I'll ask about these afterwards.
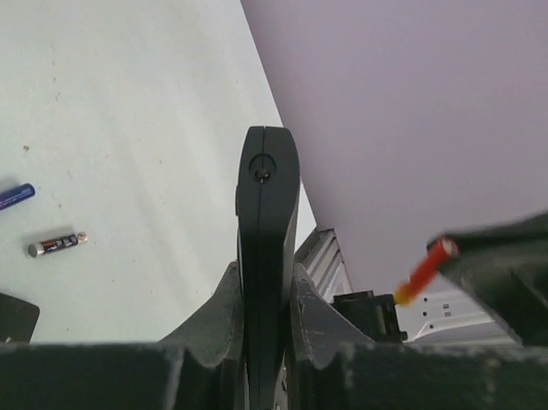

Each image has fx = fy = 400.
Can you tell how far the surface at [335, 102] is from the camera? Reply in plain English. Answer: Around 77.5 cm.
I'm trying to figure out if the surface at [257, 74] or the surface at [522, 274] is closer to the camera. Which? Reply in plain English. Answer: The surface at [522, 274].
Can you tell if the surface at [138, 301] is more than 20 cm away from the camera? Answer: Yep.
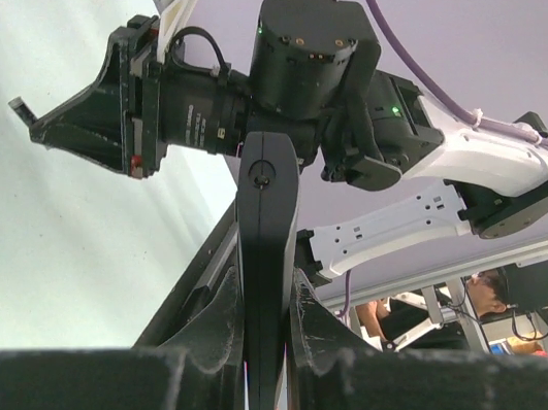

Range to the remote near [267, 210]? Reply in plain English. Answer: It's roughly 9.2 cm from the lens.
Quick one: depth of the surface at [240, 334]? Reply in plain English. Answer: About 9.3 cm from the camera.
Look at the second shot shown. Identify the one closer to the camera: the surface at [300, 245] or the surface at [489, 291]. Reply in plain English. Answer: The surface at [300, 245].
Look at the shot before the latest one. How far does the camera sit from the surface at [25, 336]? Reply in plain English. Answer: Around 25.1 cm.
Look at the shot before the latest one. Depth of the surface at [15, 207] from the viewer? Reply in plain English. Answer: Maybe 27.2 cm.
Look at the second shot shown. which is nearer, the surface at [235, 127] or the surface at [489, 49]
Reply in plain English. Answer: The surface at [235, 127], by the look of it.
